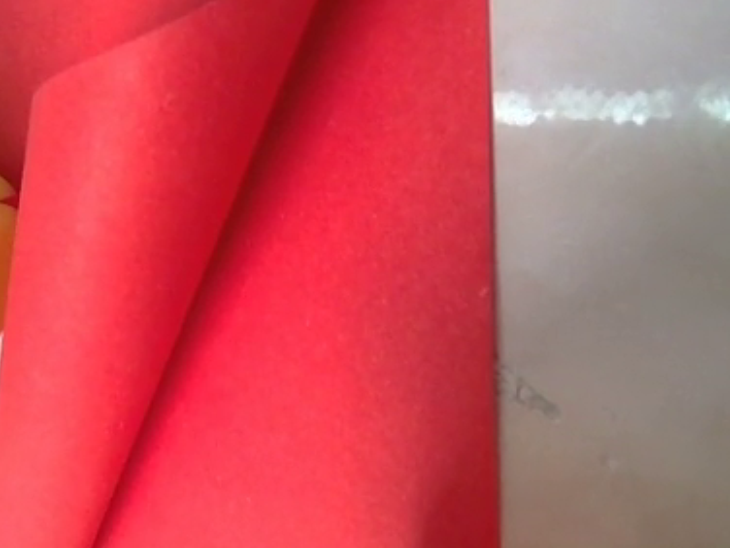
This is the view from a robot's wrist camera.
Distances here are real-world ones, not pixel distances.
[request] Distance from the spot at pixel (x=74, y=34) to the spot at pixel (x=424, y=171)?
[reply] 57 millimeters
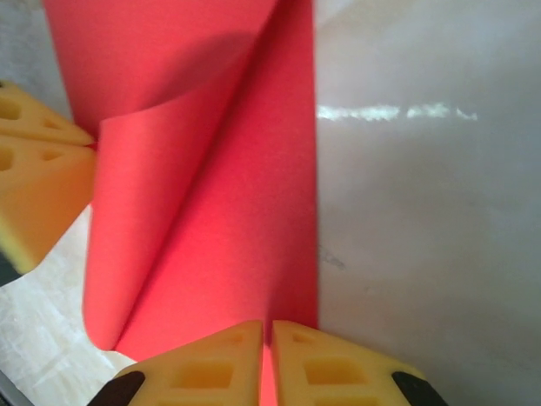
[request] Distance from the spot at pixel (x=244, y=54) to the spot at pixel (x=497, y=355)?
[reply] 76 millimeters
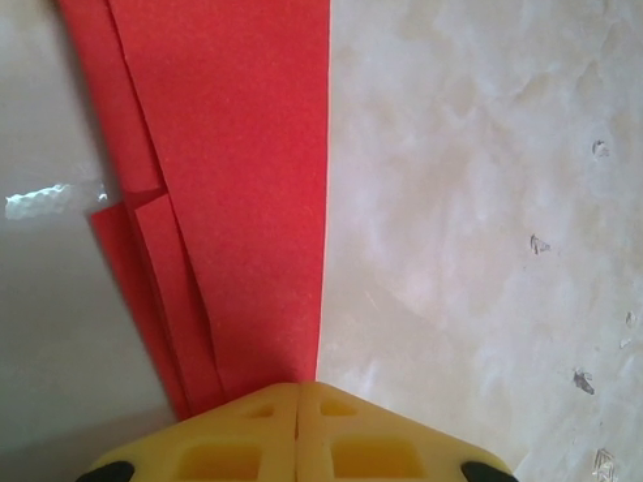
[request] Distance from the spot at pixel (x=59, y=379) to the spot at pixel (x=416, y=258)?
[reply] 77 millimeters
